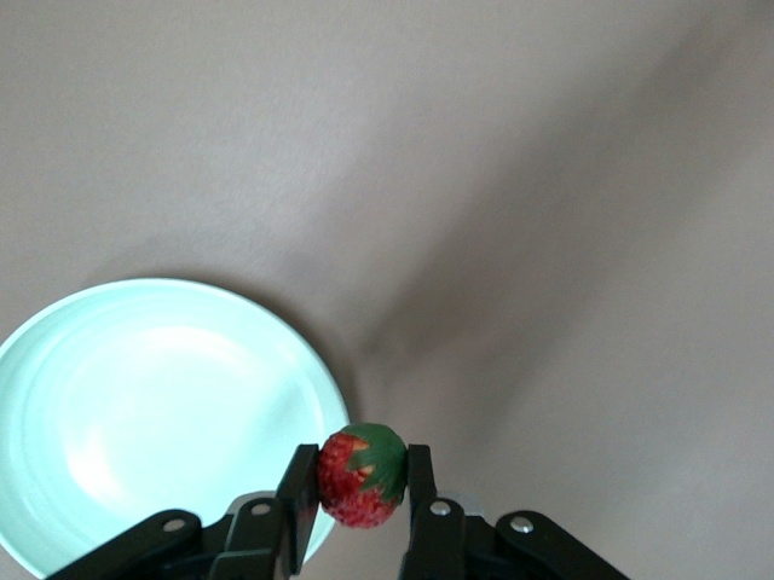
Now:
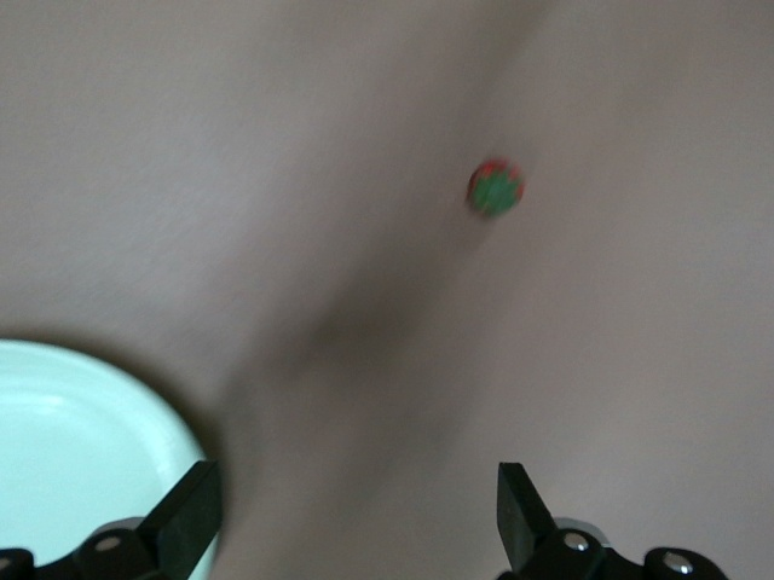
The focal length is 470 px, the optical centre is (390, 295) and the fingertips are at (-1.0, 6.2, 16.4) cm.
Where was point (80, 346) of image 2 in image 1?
[236, 288]
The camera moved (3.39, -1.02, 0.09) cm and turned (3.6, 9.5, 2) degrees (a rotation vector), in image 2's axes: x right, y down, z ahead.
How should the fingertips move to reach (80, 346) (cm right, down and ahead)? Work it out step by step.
Match in image 1: (236, 288)
Lens distortion: small
Corrected for the turn = (236, 288) rotated by (-3.6, -9.5, -2) degrees = (144, 325)
Disparity in x = 144 − 80 = 64 px
Pixels from centre = 144 − 390 = -246 px
Depth = (focal length × move right − pixels from centre × move ahead) ÷ disparity = (470 × 3.39 − (-246) × 0.09) ÷ 64 = (1593.3 − (-22.14)) ÷ 64 = 1615.44 ÷ 64 = 25.2 cm
Right of the camera ≈ -16.8 cm
Down from the camera ≈ 2.8 cm
From the fingertips = (right, down, depth) − fingertips = (-16.8, 2.8, 25.2) − (-1.0, 6.2, 16.4) = (-15.8, -3.4, 8.8) cm
Between the fingers? no
